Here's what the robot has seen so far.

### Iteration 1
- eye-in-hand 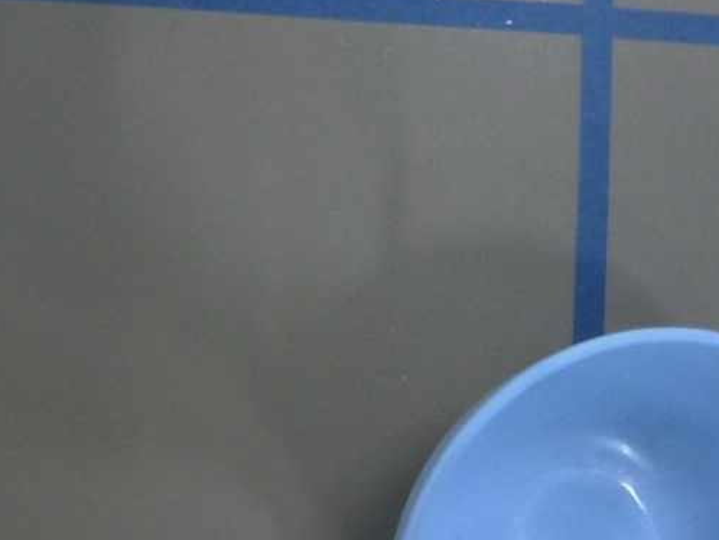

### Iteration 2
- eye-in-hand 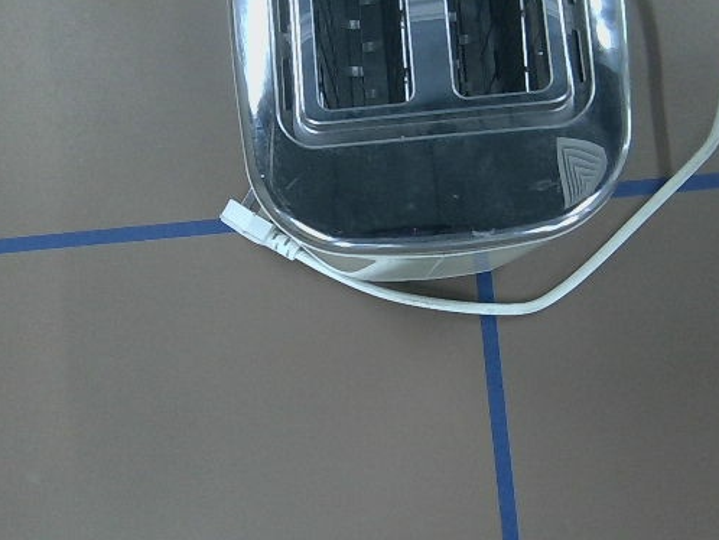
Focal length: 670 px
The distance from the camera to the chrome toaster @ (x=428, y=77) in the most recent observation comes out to 26 centimetres.
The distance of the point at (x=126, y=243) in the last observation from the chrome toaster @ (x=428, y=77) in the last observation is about 27 centimetres.
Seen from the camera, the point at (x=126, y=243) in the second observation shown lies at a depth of 44 centimetres.
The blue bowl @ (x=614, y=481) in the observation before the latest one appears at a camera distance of 20 centimetres.
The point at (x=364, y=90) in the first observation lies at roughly 21 centimetres from the camera.
